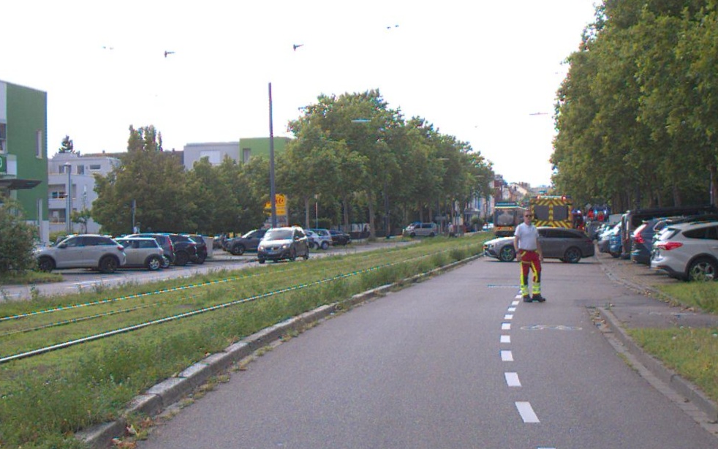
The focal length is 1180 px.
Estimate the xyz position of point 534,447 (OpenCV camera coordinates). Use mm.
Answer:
(1189, 1432, 7996)

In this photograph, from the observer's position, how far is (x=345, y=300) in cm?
2068

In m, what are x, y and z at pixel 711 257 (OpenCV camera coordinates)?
(8.31, 0.74, 27.91)

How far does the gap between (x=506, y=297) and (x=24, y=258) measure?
71.4 feet

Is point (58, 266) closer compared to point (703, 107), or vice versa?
point (703, 107)

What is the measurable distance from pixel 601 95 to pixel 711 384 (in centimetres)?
4147

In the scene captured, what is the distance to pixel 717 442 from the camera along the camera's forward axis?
8136 mm

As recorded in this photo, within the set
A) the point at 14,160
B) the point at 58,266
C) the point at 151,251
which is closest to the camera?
the point at 58,266

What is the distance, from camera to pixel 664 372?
461 inches

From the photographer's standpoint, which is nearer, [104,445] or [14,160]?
[104,445]

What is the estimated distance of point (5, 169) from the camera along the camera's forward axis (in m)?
63.6

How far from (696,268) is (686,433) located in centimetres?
1645

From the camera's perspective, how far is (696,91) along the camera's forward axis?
2870cm

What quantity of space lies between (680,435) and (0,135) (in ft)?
198

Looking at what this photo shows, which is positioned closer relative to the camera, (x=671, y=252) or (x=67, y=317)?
(x=67, y=317)

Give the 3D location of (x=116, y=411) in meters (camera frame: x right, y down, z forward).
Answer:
(-1.76, 1.30, 8.57)

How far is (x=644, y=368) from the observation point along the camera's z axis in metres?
12.2

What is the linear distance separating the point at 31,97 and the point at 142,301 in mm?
45829

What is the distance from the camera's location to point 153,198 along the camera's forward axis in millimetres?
76219

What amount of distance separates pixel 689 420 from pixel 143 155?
227 ft

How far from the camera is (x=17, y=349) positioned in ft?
50.2

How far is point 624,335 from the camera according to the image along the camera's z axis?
15198 millimetres

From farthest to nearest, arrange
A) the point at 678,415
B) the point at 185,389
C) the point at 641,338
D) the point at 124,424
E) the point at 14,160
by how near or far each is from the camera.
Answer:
the point at 14,160, the point at 641,338, the point at 185,389, the point at 678,415, the point at 124,424
